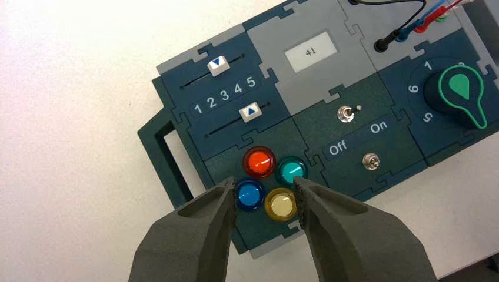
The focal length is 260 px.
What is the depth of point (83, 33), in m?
0.319
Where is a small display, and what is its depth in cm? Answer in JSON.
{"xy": [310, 53], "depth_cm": 26.2}
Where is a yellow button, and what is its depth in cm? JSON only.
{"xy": [280, 205], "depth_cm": 24.7}
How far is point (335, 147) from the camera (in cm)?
25.7
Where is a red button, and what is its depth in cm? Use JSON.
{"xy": [259, 163], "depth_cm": 24.8}
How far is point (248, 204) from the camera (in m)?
0.247
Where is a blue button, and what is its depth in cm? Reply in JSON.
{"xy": [249, 196], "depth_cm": 24.7}
